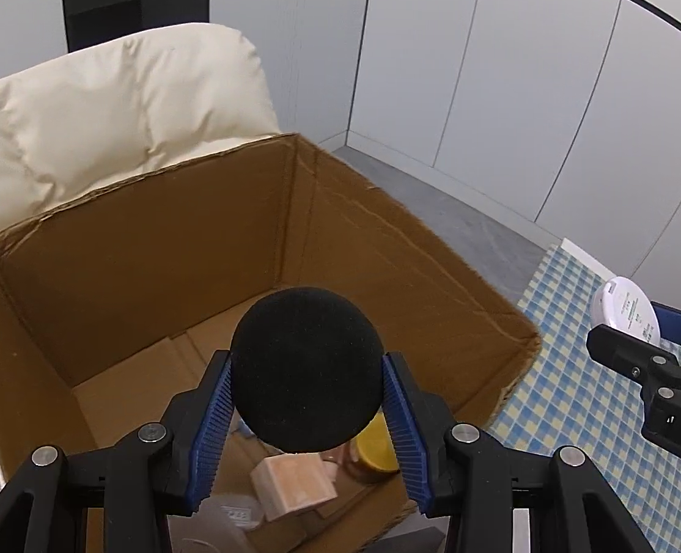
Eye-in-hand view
Query: How far away does the spot at (84,100) sit from the point where this was shot? In cm, please.
Result: 32
Query: What distance is the spot at (603,431) from the camera at? In cm, please.
Result: 35
Query: What's the z-distance of the spot at (261,428) from the camera? In cm, please.
Result: 10
Query: Looking at this photo, what's the depth of the spot at (131,96)? In cm, please.
Result: 36
Query: camera to the spot at (11,368) distance pls
In cm, please.
Result: 17
Query: How far does the camera sit from the spot at (615,153)? In cm, please.
Result: 97
Query: Tell me the distance from the camera to the spot at (577,81). In cm, please.
Result: 92
